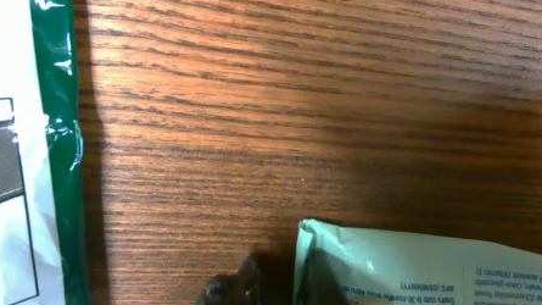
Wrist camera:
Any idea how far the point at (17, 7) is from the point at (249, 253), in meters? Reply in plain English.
Looks like 0.069 m.

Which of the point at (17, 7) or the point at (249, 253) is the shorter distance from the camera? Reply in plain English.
The point at (17, 7) is the nearer one.

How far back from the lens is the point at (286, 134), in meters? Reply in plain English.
Approximately 0.092 m.

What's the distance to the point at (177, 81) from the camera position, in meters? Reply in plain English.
It's 0.085 m away.

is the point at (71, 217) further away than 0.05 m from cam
yes

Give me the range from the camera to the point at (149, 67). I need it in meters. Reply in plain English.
0.084 m or so.

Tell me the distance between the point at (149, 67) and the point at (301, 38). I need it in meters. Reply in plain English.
The distance is about 0.033 m.

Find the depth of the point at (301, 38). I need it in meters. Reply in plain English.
The camera is 0.087 m from the point at (301, 38).

